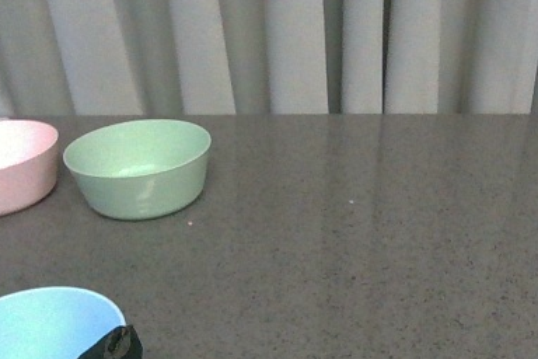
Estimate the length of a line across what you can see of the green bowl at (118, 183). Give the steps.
True size: about 10.1 cm
Edge pixels: (74, 177), (206, 161)
Size in the image = sqrt((206 - 74)^2 + (177 - 161)^2) = 133 px
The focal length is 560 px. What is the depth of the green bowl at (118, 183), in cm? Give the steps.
Depth = focal length * true size / size in the image = 560 * 10.1 / 133 = 42.5 cm
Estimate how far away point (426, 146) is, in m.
0.566
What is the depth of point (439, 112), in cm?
67.0
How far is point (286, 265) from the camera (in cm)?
38.9
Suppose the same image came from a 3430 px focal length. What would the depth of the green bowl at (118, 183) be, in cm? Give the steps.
Depth = focal length * true size / size in the image = 3430 * 10.1 / 133 = 260.5 cm
